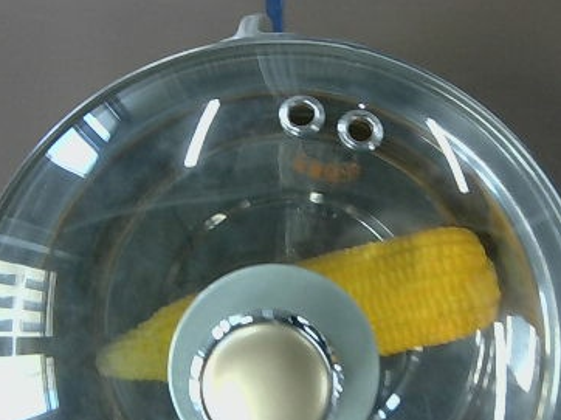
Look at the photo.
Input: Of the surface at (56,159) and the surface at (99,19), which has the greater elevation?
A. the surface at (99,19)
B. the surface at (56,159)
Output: B
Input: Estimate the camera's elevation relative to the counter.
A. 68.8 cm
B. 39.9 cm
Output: B
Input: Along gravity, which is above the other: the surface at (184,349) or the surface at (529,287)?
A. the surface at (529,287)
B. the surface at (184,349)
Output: B
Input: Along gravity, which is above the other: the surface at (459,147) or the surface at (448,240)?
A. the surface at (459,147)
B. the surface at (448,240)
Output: A
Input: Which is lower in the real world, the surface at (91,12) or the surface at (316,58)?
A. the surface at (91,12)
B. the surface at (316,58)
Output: A
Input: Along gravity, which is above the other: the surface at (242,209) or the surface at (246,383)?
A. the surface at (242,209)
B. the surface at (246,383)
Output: B
